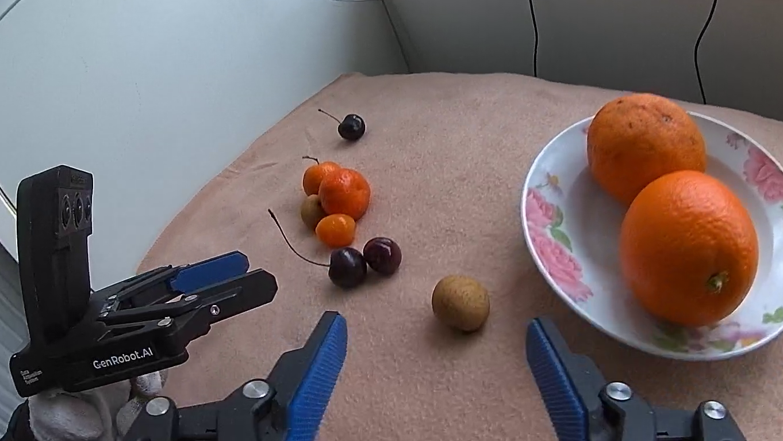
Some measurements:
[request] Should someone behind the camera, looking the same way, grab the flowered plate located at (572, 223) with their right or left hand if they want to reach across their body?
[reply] left
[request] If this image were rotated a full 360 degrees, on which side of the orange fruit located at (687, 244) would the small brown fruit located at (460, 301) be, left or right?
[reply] left
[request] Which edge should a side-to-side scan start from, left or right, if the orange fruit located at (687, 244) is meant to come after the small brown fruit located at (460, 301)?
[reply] left
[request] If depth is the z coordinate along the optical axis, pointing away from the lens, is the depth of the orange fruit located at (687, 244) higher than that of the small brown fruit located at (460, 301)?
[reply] no
